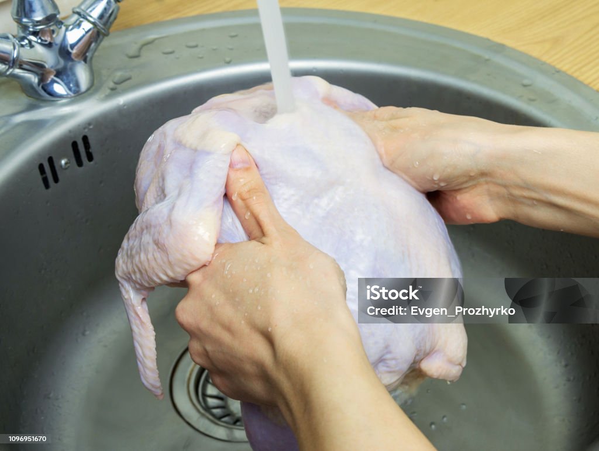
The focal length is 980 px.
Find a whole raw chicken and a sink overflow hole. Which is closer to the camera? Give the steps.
Whole raw chicken: at (307, 199), depth ≈ 71.4 cm
Sink overflow hole: at (66, 165), depth ≈ 86.8 cm
Compare the depths: 71.4 < 86.8
Closer: whole raw chicken
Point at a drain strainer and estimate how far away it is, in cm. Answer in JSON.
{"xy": [205, 402], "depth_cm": 89.5}
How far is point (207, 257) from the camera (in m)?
0.676
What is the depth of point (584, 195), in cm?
73.1
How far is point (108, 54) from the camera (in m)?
0.927
